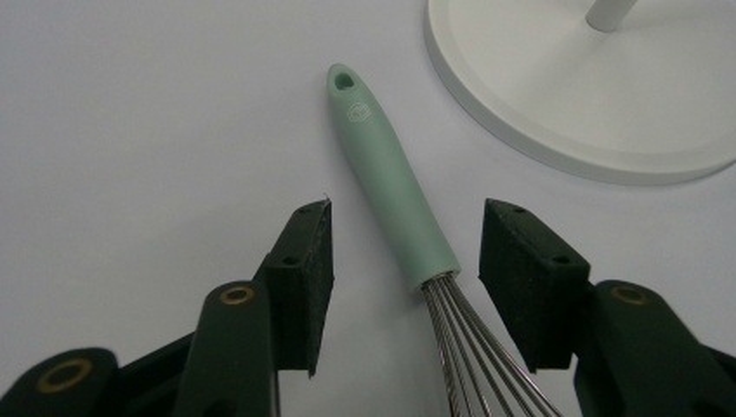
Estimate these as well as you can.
Is it the case that the spot at <450, 32> lies farther from the camera than the spot at <13, 294>? (yes/no) Answer: yes
How far does the camera sit from the spot at <417, 178> in inches? Just the number. Answer: 7.3
Depth estimate for the spot at <459, 136>, please. Answer in inches. Just the number. Answer: 7.8
The spot at <655, 75> — depth in inches? Just the number. Answer: 8.3
What's the spatial distance between the spot at <417, 178> and the spot at <450, 32> in inches? Just the number. Answer: 3.8
how far away is the spot at <13, 294> from the spot at <655, 75>
Answer in inches. Just the number. Answer: 13.1
what depth is the spot at <269, 204> at
Answer in inches. Just the number. Answer: 7.0
